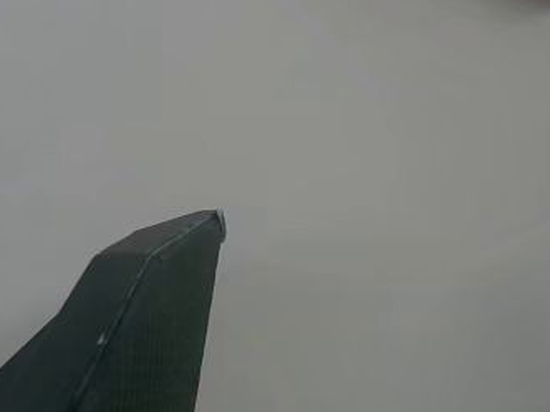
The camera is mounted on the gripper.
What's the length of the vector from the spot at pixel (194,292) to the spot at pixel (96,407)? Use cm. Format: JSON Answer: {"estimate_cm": 2.7}
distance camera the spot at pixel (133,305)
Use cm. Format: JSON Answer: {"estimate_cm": 7.1}
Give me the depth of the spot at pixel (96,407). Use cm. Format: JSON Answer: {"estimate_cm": 6.4}
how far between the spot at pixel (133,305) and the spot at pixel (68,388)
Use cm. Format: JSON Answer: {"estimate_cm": 1.1}
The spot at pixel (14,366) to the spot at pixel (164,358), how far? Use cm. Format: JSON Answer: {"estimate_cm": 1.7}
